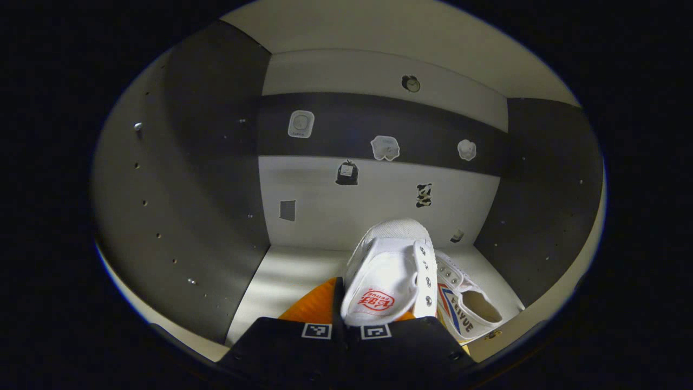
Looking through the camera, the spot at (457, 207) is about 30.1 centimetres away.
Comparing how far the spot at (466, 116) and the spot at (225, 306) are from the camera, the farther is the spot at (466, 116).
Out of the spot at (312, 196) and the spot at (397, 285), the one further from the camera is the spot at (312, 196).
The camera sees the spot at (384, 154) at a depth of 25.6 centimetres.
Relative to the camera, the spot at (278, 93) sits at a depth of 20.7 centimetres.
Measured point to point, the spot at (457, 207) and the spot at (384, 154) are 20.0 centimetres apart.
